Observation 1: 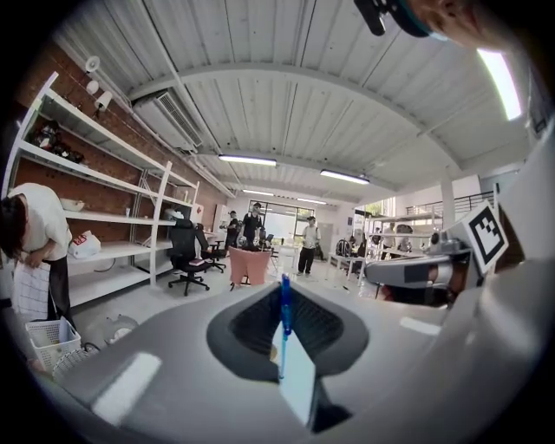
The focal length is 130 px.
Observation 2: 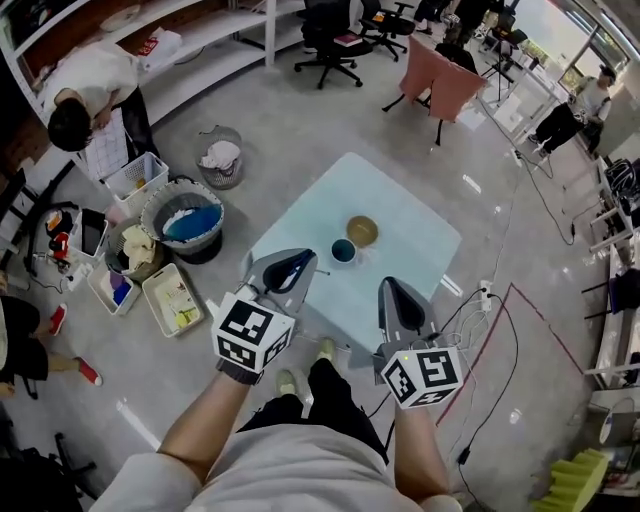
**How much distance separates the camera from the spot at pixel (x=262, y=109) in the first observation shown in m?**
1.56 m

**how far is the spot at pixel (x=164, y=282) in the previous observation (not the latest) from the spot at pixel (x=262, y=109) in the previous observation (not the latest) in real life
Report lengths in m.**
3.13 m

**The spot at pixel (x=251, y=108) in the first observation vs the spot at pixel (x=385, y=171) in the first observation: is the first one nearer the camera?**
yes

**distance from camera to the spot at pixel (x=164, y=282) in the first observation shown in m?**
1.65 m

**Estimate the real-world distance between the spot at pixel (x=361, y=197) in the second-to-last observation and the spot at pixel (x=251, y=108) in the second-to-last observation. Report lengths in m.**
4.58 m

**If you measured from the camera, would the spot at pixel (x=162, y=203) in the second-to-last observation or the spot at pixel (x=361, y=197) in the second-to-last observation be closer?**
the spot at pixel (x=162, y=203) in the second-to-last observation

